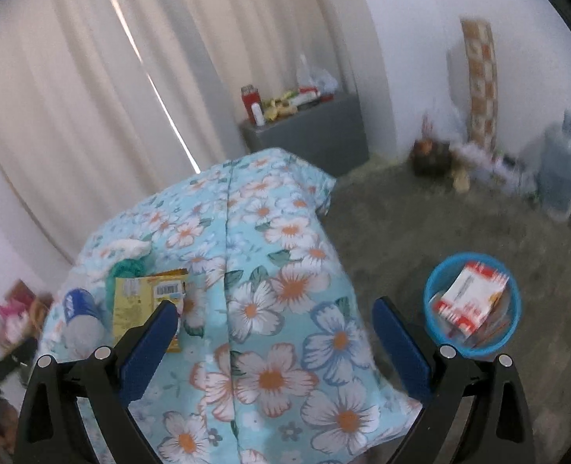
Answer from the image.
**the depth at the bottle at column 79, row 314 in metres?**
The z-distance from the camera to the bottle at column 79, row 314 is 0.225 m.

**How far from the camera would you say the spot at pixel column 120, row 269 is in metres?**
The camera sees the spot at pixel column 120, row 269 at a depth of 0.285 m.

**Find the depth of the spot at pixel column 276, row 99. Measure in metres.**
From the lens, the spot at pixel column 276, row 99 is about 1.067 m away.

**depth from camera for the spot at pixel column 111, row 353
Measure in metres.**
The spot at pixel column 111, row 353 sits 0.058 m from the camera.

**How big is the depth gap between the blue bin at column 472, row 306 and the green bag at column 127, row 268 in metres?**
Taking the green bag at column 127, row 268 as the reference, the blue bin at column 472, row 306 is farther away by 0.101 m.

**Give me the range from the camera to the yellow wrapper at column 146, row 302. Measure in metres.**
Seen from the camera, the yellow wrapper at column 146, row 302 lies at a depth of 0.231 m.

